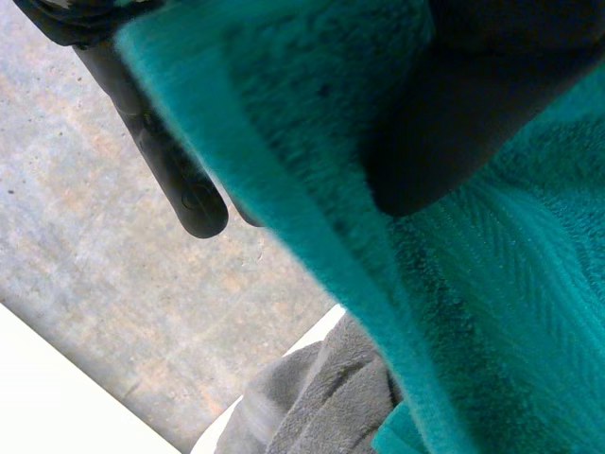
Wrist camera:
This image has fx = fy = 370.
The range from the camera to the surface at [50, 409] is 47.4 cm.
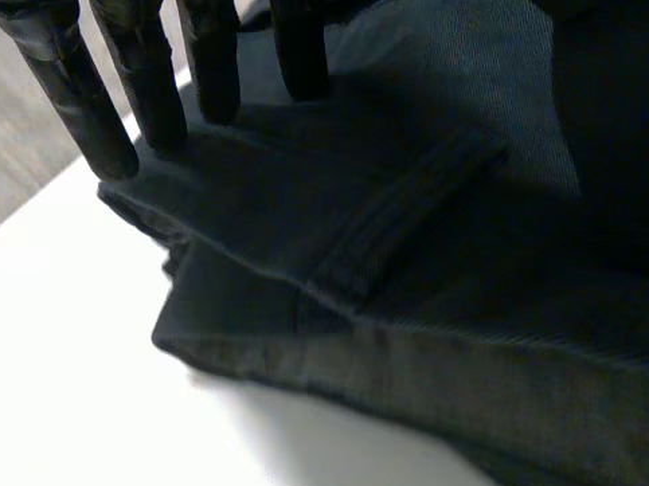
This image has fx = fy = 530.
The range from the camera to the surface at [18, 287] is 35.1 cm.
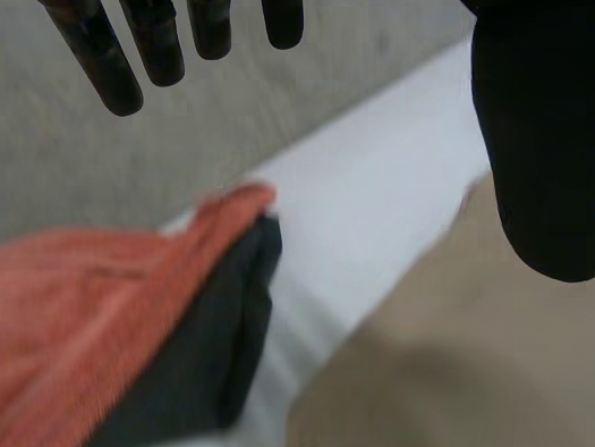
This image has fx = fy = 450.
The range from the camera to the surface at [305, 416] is 24.0 cm.
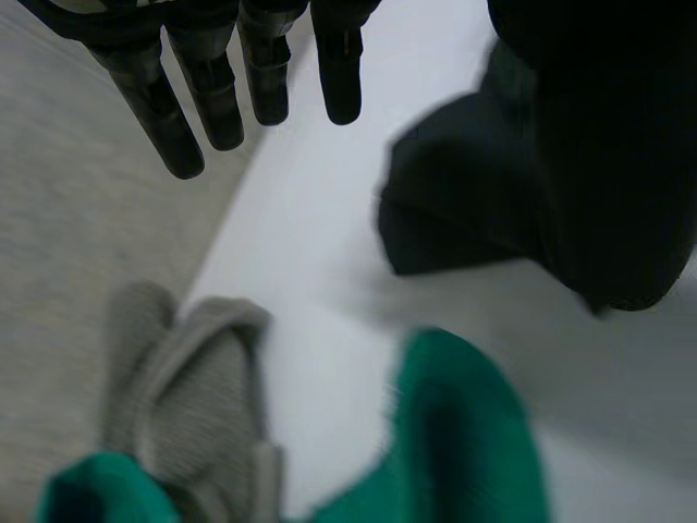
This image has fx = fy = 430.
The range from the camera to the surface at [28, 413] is 53.5 cm.
